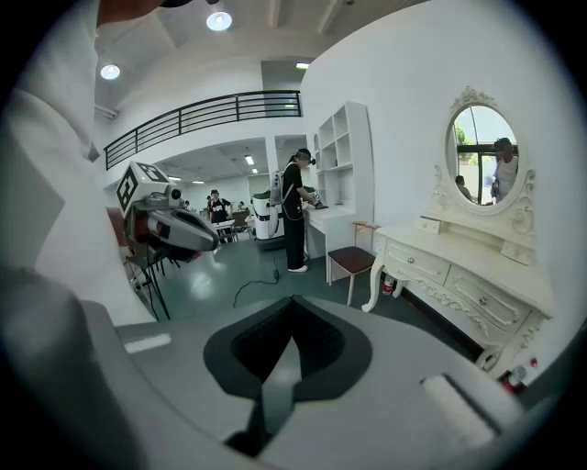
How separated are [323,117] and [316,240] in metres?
2.117

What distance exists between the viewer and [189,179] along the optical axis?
4031 millimetres

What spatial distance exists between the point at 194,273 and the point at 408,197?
10.038 ft

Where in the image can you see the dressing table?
[468,274]

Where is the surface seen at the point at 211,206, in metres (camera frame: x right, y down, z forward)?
(-2.108, -0.697, 3.235)

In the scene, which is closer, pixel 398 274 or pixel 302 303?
pixel 302 303

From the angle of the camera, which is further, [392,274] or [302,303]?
[392,274]

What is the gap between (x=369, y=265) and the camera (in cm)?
107.4

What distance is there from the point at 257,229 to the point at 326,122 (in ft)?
6.764

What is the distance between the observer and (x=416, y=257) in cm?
60.3

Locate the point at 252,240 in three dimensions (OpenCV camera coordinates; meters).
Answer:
(-0.994, 0.169, 3.306)

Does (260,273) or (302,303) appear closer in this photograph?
(302,303)

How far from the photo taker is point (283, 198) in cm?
160.5

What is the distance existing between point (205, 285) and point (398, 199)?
2554 millimetres

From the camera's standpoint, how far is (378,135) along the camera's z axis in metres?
1.111

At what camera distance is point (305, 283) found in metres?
1.620

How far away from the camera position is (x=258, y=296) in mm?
1490

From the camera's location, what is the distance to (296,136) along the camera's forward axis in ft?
10.090
